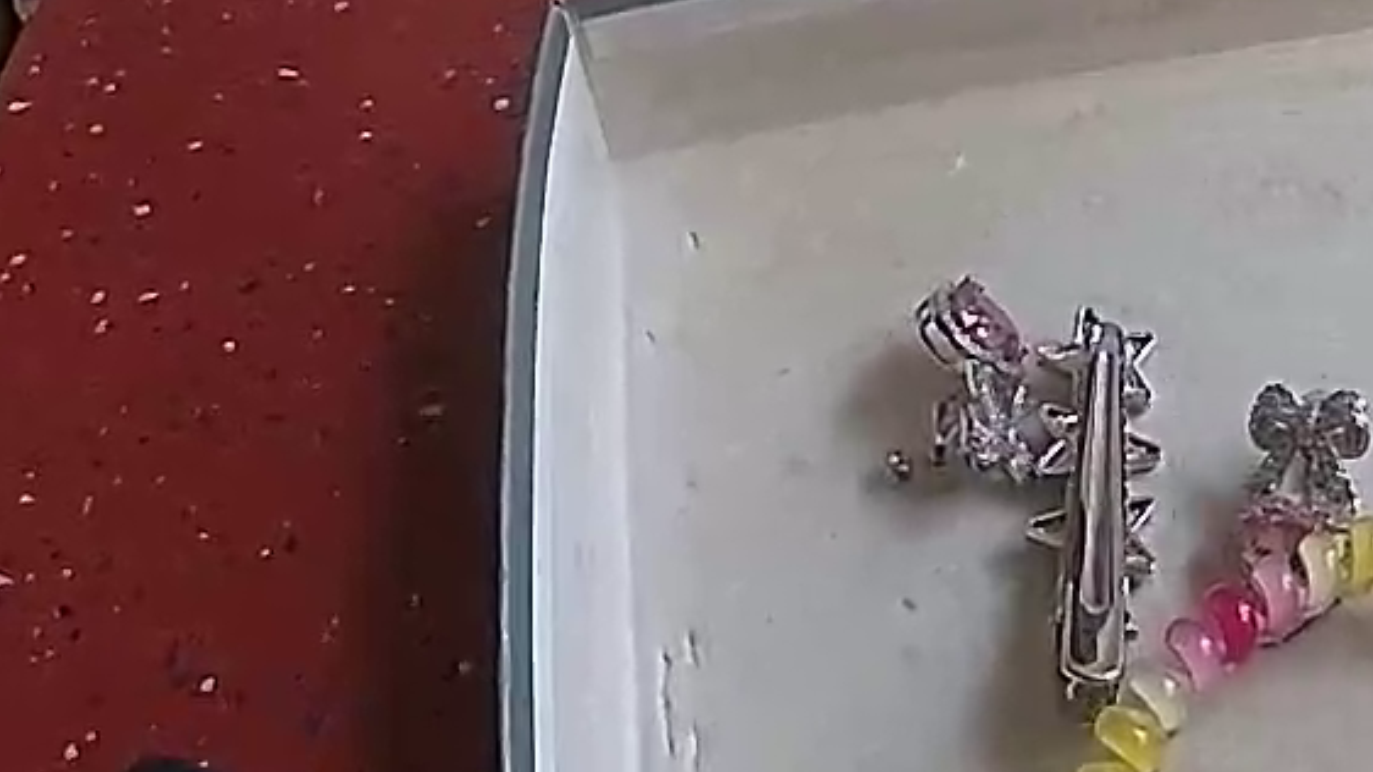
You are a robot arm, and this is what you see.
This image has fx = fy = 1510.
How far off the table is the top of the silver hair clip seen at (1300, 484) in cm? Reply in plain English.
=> It reaches 2.0 cm.
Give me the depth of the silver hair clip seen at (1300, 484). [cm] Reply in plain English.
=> 18.6 cm or so.
